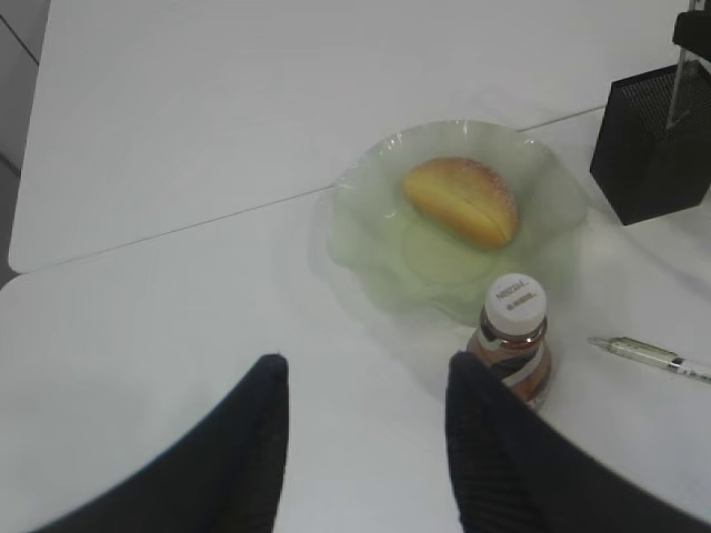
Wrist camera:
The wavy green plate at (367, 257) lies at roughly 49cm from the camera.
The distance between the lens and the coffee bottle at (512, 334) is 30cm.
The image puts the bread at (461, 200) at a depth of 47cm.
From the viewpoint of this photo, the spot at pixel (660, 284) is 46cm away.
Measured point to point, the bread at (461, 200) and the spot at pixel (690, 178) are 19cm apart.
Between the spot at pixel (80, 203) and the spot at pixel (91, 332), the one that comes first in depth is the spot at pixel (91, 332).
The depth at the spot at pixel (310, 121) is 64cm.
